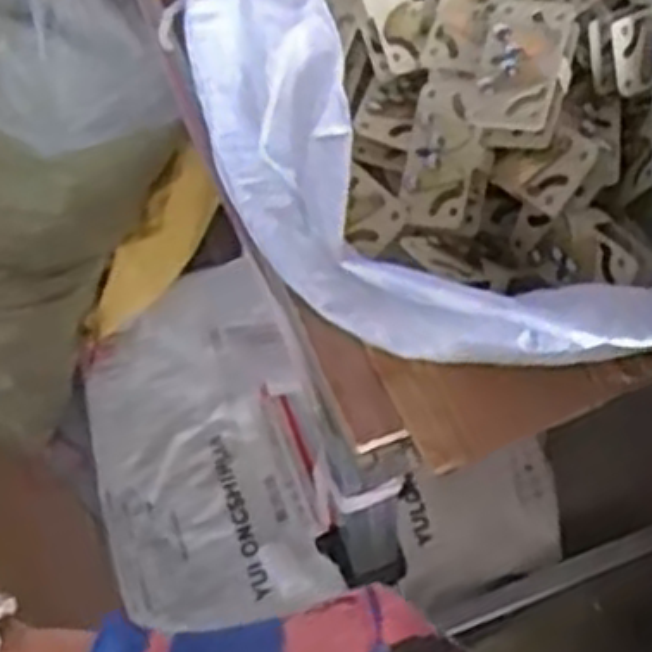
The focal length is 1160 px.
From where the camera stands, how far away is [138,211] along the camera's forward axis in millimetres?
1436

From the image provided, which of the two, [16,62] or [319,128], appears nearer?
[319,128]

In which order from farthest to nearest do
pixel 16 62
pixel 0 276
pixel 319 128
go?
pixel 0 276 > pixel 16 62 > pixel 319 128

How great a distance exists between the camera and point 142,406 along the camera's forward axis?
1574mm

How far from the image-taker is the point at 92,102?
1196 mm

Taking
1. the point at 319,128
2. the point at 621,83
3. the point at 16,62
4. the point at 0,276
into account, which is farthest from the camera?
the point at 0,276

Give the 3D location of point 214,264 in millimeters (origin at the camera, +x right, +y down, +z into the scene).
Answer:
(-141, -79, 1496)

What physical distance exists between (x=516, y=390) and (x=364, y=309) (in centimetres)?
10.2

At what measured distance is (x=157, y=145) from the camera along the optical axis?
4.316ft

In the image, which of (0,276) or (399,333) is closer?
(399,333)

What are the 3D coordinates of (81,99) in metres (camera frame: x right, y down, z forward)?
(-0.247, -0.231, 1.196)

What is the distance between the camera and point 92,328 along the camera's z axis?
5.225 feet

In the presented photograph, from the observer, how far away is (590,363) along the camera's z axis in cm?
59.2

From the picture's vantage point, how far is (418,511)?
146.0cm

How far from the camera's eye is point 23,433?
1545 mm

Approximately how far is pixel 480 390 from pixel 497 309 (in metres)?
0.11

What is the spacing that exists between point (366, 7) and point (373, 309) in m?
0.18

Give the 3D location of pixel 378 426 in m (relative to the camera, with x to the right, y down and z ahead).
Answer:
(0.028, 0.053, 0.601)

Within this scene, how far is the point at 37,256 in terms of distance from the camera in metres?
1.38

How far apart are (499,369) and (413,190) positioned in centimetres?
10.5

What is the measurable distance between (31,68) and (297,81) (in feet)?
2.32

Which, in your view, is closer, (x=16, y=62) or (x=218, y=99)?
(x=218, y=99)
